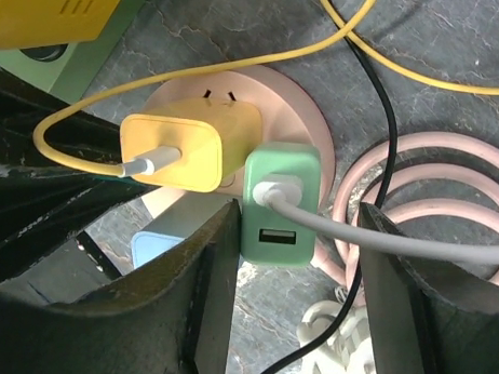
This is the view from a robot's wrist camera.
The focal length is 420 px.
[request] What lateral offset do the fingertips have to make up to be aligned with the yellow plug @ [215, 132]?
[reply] Left by 3 centimetres.
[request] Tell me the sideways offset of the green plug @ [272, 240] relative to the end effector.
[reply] Left by 1 centimetre.
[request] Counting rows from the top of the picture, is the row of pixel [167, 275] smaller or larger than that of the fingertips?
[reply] The row number is larger for pixel [167, 275].
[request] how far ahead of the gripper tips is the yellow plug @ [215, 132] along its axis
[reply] 2 centimetres.
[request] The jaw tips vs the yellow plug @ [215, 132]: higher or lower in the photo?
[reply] In the photo, the jaw tips appear lower than the yellow plug @ [215, 132].
